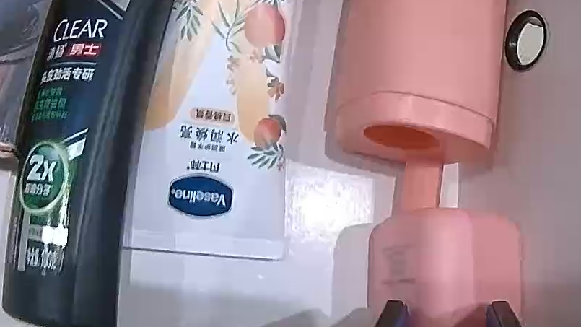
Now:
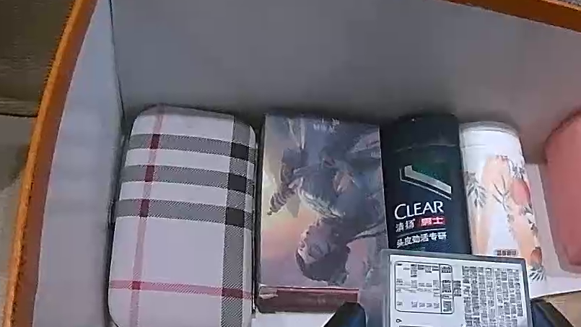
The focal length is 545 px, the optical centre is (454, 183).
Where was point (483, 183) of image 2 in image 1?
[203, 4]
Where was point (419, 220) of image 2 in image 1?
[70, 46]
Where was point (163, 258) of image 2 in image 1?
out of view
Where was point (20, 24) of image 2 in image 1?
out of view
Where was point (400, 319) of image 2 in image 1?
out of view
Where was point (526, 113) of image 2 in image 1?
out of view
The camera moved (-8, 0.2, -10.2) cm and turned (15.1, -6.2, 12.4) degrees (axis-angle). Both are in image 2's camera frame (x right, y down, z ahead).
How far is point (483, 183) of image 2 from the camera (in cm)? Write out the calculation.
Match in image 1: (203, 4)
Lens distortion: too large to triangulate
Estimated depth ≈ 26.7 cm
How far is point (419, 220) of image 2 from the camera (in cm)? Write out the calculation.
Match in image 1: (70, 46)
Lens distortion: too large to triangulate
Estimated depth ≈ 23.6 cm
